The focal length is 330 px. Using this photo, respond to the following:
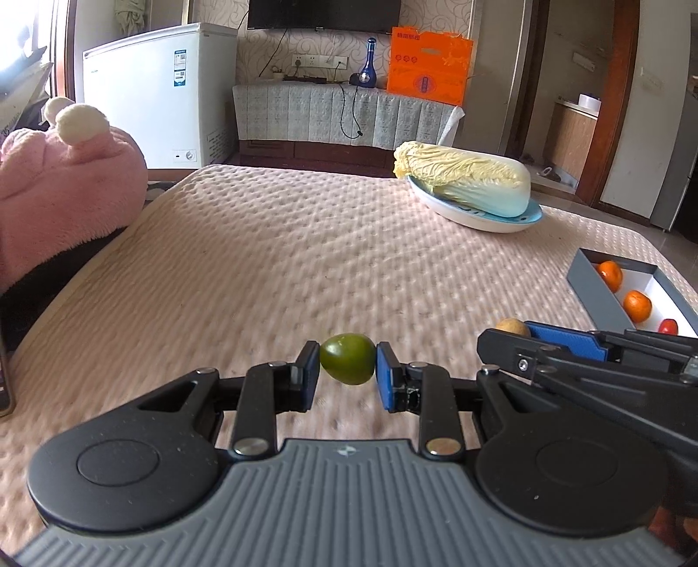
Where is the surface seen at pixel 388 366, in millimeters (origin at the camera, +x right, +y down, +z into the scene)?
(15, 33, 114)

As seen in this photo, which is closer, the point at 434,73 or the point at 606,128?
the point at 434,73

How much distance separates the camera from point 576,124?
2.340 meters

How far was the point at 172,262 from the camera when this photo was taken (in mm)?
275

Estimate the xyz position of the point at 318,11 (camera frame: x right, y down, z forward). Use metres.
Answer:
(-0.176, -1.555, 1.463)

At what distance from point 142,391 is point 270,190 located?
0.317 metres

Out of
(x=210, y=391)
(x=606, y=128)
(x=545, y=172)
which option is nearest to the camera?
(x=210, y=391)

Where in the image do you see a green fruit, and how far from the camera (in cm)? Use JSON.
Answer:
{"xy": [347, 364], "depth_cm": 14.3}

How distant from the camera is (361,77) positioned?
1645mm

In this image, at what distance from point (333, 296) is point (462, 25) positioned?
2.126 m

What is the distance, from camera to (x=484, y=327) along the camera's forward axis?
0.250 metres

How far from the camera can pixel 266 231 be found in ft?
1.092

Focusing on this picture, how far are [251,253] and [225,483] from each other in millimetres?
267

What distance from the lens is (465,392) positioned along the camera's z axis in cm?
9.4

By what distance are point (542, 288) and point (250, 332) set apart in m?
0.290

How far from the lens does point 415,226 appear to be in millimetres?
380

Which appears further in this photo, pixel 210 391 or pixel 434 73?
pixel 434 73

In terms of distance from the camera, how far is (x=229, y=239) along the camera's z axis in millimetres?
315
